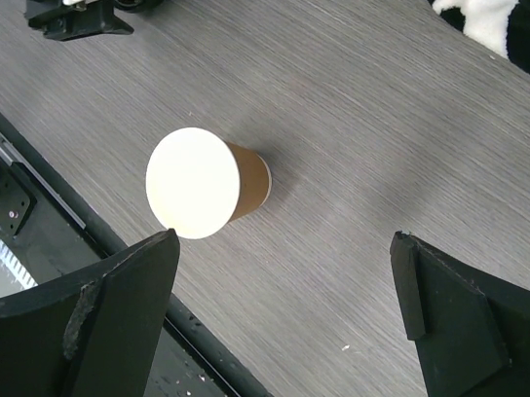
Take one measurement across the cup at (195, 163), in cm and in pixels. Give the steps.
Physical size: about 8.5 cm
Edges: (176, 131), (229, 222)
Apparent size = sqrt((229 - 176)^2 + (222 - 131)^2) = 105 px
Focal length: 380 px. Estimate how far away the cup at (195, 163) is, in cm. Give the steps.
Distance = focal length * physical size / apparent size = 380 * 8.5 / 105 = 30.8 cm
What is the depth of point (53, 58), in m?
0.480
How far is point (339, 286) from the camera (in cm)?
35.7
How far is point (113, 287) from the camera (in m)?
0.097
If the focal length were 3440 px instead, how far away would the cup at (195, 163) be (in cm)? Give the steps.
Distance = focal length * physical size / apparent size = 3440 * 8.5 / 105 = 278.5 cm
